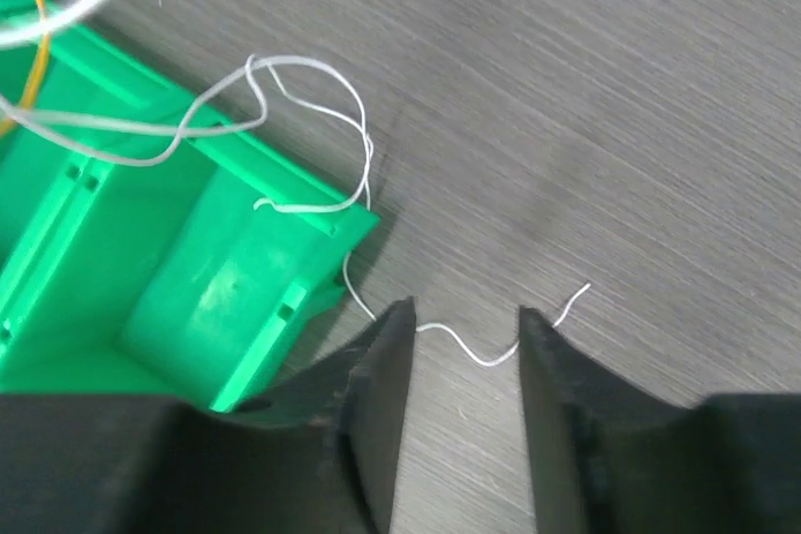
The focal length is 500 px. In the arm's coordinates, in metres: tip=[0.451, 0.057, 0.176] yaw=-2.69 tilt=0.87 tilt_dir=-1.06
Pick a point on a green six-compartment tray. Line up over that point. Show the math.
Green six-compartment tray: at (157, 286)
Spot straight below the gripper: (487, 282)
Gap right in the picture ≈ -0.212 m
Gap up in the picture ≈ -0.003 m
Picture right, in the arm's axes = (cos(yaw), sin(yaw)) = (cos(-2.69), sin(-2.69)) = (-0.900, -0.436)
Picture up, in the arm's axes = (-sin(yaw), cos(yaw)) = (0.436, -0.900)
Move = gap right × picture right + gap up × picture up = -0.212 × (-0.900, -0.436) + (-0.003) × (0.436, -0.900) = (0.189, 0.095) m
New position = tip + move = (0.451, 0.057) + (0.189, 0.095) = (0.640, 0.152) m
Distance to move = √(0.189² + 0.095²) = 0.212 m
Lined up already (within 0.02 m)? 0.212 ≥ 0.02, so no
